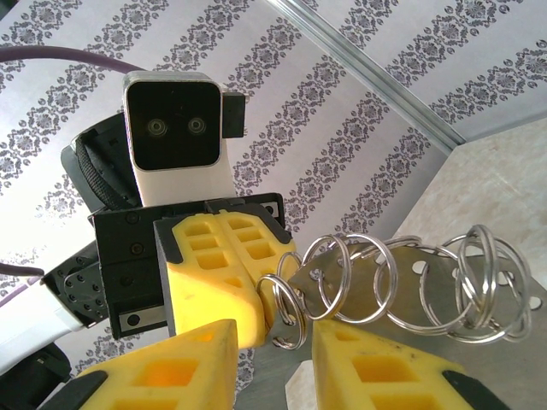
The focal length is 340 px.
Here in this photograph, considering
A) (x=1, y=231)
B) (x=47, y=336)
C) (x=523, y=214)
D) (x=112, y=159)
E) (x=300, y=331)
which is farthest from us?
(x=1, y=231)

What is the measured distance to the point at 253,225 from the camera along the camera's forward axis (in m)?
0.15

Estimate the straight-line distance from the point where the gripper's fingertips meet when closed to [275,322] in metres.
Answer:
0.01

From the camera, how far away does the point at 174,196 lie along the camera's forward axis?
0.553 feet

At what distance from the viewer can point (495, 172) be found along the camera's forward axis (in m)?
0.56

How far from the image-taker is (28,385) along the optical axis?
14.78 inches

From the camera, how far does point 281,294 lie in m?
0.10

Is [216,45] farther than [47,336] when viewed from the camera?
Yes

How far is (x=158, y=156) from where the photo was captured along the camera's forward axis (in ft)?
0.52

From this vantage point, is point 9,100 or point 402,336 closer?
point 402,336

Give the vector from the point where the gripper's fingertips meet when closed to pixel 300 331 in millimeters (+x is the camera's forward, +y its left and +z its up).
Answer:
(7, -7, -1)

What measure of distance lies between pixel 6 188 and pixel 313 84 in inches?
27.46

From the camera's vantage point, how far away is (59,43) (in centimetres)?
70.7

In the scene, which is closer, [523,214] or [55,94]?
[523,214]

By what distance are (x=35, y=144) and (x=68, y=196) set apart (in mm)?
128

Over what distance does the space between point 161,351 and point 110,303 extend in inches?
4.11

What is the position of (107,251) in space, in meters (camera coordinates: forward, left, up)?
(0.155, 0.077, -0.020)

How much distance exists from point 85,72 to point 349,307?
2.670ft

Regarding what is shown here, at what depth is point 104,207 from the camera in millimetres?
239

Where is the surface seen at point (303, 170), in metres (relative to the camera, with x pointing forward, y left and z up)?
(0.776, -0.069, 0.088)

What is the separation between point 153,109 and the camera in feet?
0.48

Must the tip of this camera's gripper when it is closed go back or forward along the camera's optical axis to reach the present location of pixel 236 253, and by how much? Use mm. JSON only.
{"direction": "forward", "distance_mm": 33}

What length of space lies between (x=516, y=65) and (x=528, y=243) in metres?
0.33

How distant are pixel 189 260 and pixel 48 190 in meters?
0.73

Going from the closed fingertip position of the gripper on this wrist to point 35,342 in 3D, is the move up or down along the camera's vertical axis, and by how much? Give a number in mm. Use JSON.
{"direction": "down", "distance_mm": 91}

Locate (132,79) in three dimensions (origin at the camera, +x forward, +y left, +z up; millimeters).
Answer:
(139, 59, 54)

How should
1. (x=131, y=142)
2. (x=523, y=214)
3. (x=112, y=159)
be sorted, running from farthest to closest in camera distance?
(x=523, y=214) > (x=112, y=159) > (x=131, y=142)
